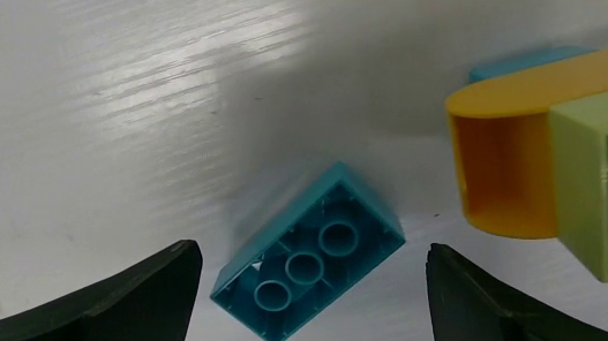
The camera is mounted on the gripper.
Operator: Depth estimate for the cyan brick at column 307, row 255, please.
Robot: From the viewpoint of this photo, the cyan brick at column 307, row 255 is 15.6 cm away.
